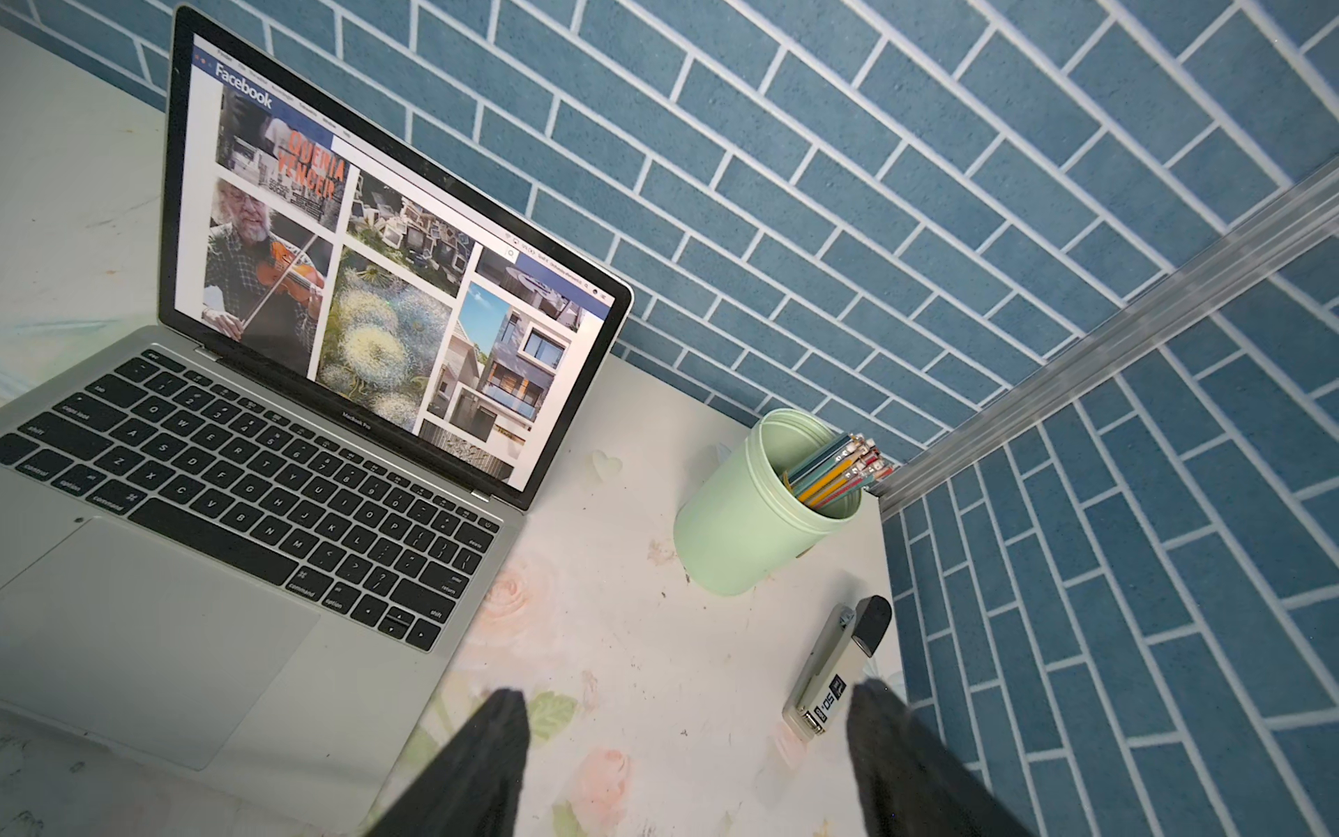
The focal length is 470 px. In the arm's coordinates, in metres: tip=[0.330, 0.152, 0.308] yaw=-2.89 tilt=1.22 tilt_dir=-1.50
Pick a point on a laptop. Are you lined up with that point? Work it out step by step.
Laptop: pixel (166, 637)
Spot straight below the gripper: (473, 815)
Offset right in the picture ≈ -0.194 m
Offset up in the picture ≈ 0.070 m
Picture right, in the arm's axes = (cos(yaw), sin(yaw)) = (cos(-2.89), sin(-2.89)) = (-0.969, -0.249)
Picture up, in the arm's axes = (-sin(yaw), cos(yaw)) = (0.249, -0.969)
Move = offset right × picture right + offset up × picture up = -0.194 × (-0.969, -0.249) + 0.070 × (0.249, -0.969) = (0.205, -0.020) m
Target = tip + move = (0.330, 0.152) + (0.205, -0.020) = (0.535, 0.132) m
Length of the move = √(0.205² + (-0.020)²) = 0.206 m
Lined up (within 0.02 m)? 0.206 ≥ 0.02, so no
